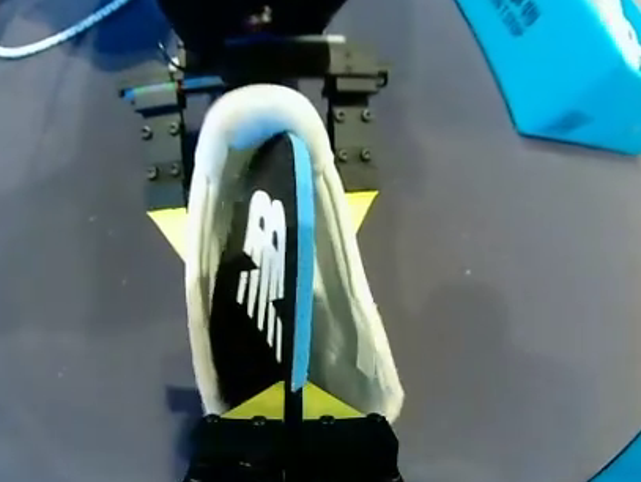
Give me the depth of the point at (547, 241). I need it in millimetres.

Roughly 251 millimetres from the viewpoint.

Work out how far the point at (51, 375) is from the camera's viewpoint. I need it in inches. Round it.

Approximately 7 inches.

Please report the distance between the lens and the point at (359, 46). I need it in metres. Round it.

Roughly 0.14 metres from the viewpoint.

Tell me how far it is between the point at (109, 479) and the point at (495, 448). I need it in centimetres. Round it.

Roughly 31 centimetres in a straight line.

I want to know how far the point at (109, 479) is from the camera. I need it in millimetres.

I'd estimate 163 millimetres.

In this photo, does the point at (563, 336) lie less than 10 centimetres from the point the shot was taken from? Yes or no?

no

